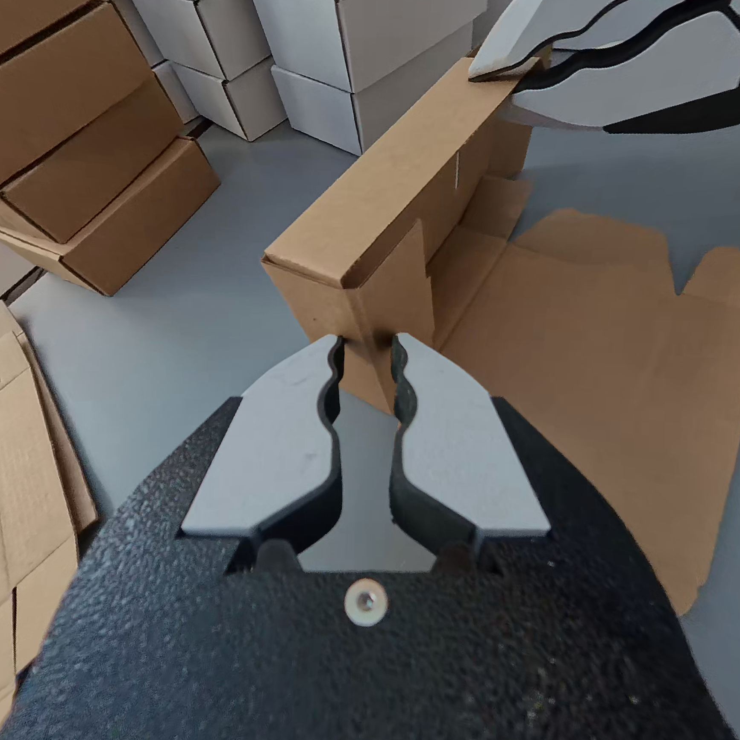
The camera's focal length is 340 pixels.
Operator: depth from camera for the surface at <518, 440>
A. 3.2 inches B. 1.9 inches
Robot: A
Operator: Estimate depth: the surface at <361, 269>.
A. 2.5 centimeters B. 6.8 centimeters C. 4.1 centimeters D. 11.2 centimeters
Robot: D
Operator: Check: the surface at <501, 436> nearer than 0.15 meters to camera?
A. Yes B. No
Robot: A
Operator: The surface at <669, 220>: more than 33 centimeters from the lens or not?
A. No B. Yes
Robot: A
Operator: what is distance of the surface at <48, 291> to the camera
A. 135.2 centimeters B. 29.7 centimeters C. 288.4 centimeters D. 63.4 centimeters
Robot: B
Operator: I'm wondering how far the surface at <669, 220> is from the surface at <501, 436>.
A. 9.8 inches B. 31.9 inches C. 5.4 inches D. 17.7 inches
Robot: A
